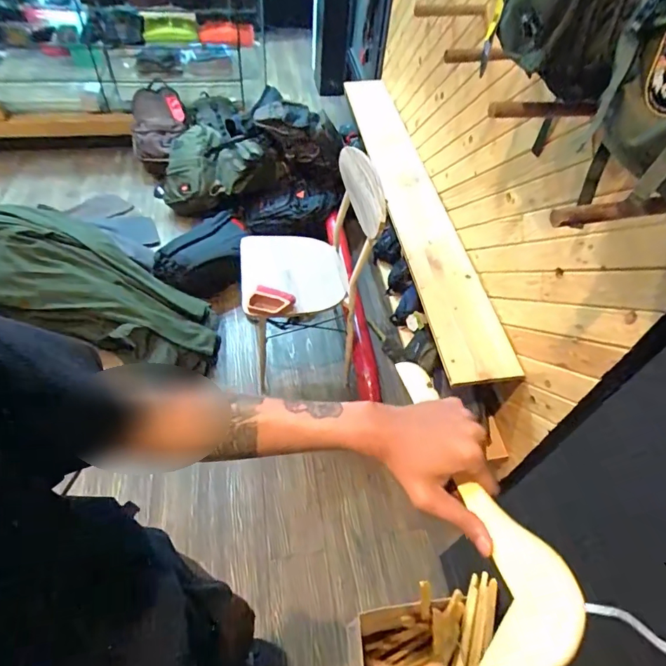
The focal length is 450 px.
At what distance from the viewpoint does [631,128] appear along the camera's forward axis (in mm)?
538

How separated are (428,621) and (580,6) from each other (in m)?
1.261

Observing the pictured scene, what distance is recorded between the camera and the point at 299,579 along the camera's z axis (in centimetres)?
134.1

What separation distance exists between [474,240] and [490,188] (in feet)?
0.570

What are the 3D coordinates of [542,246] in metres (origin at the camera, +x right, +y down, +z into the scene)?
(0.491, -0.202, 1.040)

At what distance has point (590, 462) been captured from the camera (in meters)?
0.744

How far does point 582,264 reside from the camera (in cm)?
92.2

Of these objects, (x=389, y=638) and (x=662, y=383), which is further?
(x=389, y=638)

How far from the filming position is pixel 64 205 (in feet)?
7.770

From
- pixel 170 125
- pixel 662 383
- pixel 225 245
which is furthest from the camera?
pixel 170 125

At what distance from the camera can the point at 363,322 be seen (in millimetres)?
1856

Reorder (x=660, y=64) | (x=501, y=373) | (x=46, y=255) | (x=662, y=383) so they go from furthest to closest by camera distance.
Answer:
1. (x=46, y=255)
2. (x=501, y=373)
3. (x=662, y=383)
4. (x=660, y=64)

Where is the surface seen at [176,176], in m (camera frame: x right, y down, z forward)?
(-0.793, -0.795, 2.261)

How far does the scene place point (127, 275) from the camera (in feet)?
5.601

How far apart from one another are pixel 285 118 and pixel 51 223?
1106mm

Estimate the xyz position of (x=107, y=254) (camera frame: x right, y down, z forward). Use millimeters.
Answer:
(-850, -296, 1680)

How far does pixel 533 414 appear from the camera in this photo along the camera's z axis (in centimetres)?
114.9

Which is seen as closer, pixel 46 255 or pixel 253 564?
pixel 253 564

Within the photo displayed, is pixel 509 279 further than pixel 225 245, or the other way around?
pixel 225 245

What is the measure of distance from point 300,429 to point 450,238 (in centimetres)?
118.2

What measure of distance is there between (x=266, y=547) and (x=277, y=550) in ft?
0.124

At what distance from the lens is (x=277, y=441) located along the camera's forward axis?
416 mm

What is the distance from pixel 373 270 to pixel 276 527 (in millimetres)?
1161
